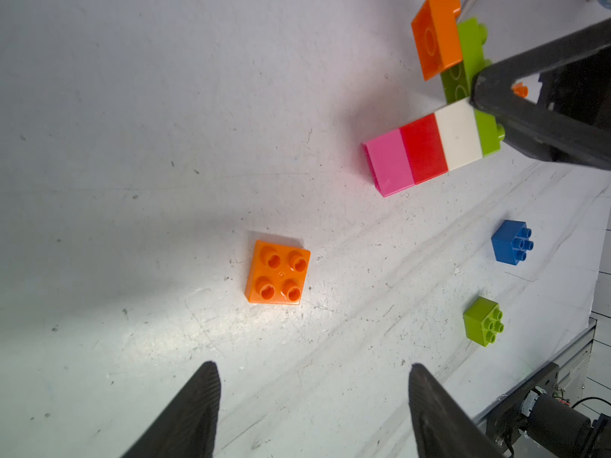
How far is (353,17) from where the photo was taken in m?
0.153

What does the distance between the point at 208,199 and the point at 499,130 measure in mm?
158

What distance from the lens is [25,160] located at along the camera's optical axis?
102 mm

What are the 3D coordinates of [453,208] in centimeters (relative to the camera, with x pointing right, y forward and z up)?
(13.3, 22.4, 1.7)

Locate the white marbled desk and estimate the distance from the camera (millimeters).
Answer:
[96, 198], 112 millimeters

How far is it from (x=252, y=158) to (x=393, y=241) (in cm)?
12.1

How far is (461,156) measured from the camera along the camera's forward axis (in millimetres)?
139

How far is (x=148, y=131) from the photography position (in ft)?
0.383

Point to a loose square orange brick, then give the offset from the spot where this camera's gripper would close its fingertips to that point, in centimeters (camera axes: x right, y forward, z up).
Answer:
[277,273], offset (-2.0, 5.0, 2.8)

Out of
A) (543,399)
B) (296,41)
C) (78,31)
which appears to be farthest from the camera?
(543,399)

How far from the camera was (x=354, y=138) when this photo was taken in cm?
16.6

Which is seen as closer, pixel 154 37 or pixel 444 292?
pixel 154 37

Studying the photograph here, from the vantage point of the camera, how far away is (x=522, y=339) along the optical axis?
0.338 meters

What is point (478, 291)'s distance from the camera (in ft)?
0.869

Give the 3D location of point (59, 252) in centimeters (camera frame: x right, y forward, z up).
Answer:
(-10.0, 11.0, -0.9)

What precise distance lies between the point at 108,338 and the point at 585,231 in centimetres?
60.8

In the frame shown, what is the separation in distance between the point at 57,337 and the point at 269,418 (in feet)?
0.402

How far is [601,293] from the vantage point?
489mm

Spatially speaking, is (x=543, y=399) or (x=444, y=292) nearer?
(x=444, y=292)
